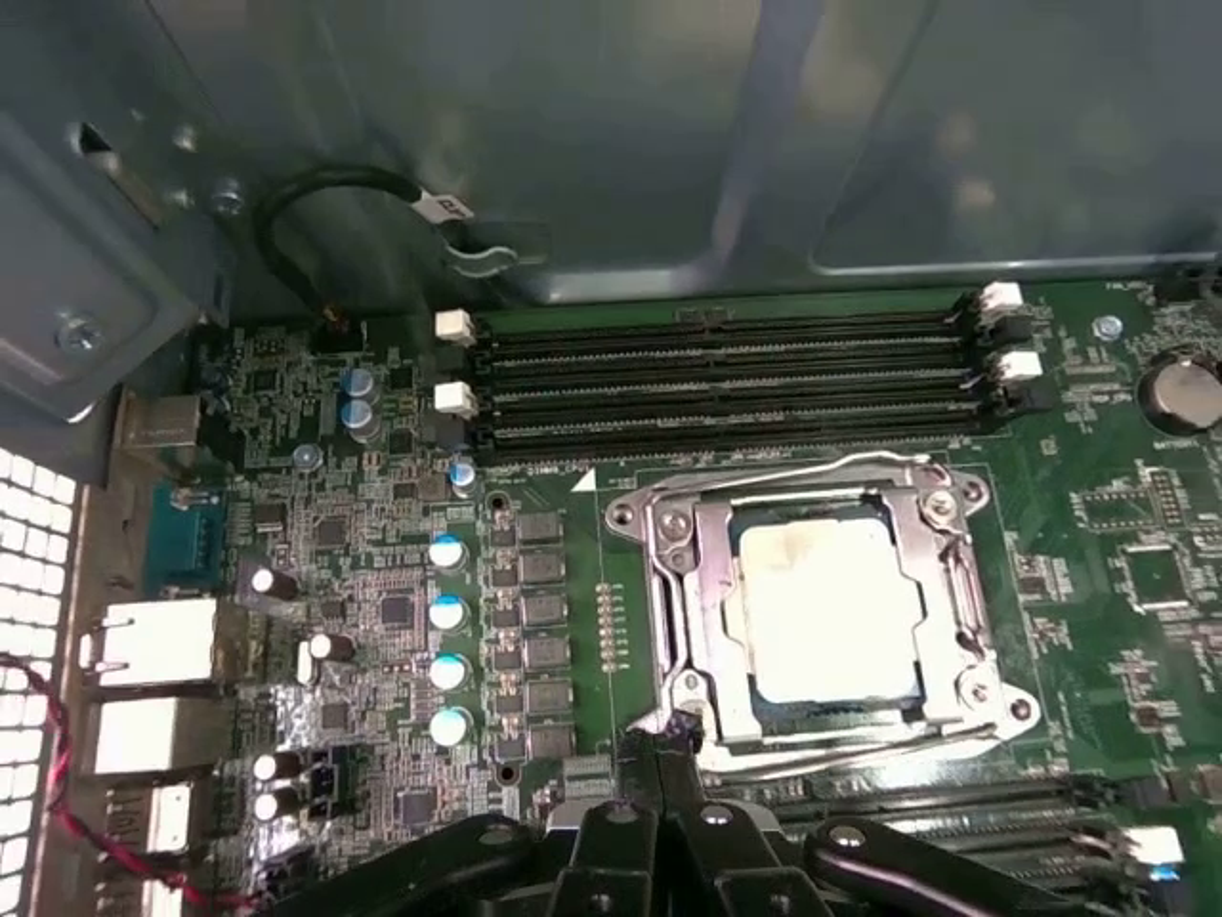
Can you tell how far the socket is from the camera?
193 mm
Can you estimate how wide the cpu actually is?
50 mm
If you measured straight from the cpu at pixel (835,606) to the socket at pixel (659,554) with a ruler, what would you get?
45 mm
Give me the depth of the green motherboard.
209 mm
